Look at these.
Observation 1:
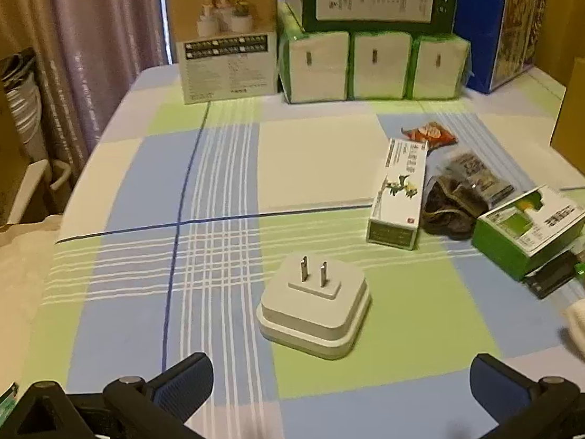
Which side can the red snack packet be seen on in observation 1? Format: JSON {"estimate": "right"}
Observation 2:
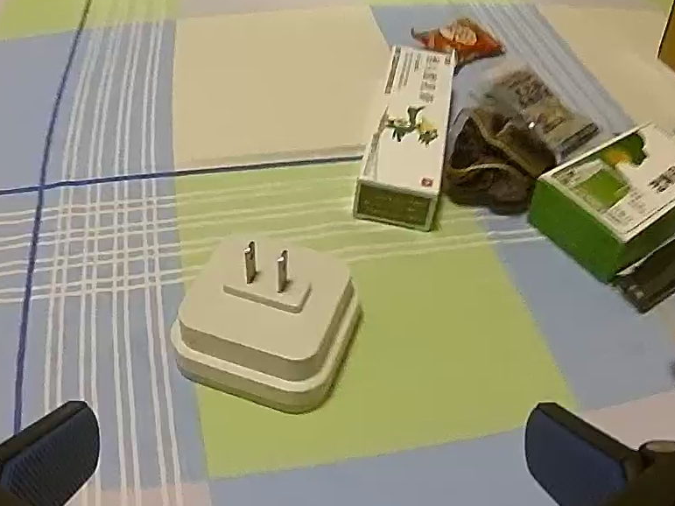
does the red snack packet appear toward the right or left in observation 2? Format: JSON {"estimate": "right"}
